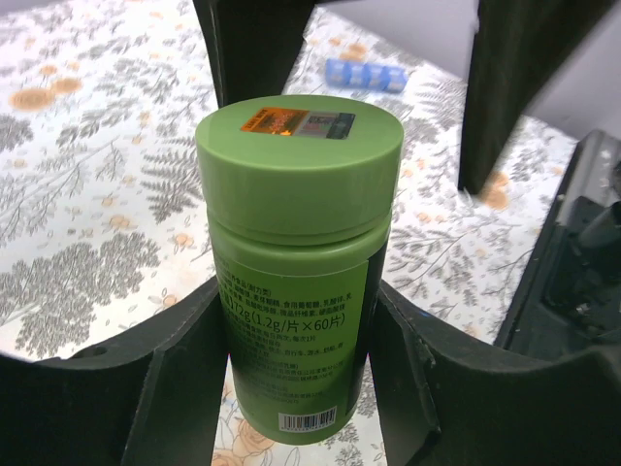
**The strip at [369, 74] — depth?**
approximately 53.2cm

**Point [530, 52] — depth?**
approximately 8.9cm

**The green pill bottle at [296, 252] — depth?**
approximately 8.1cm

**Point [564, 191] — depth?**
approximately 48.3cm

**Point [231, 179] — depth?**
approximately 7.5cm

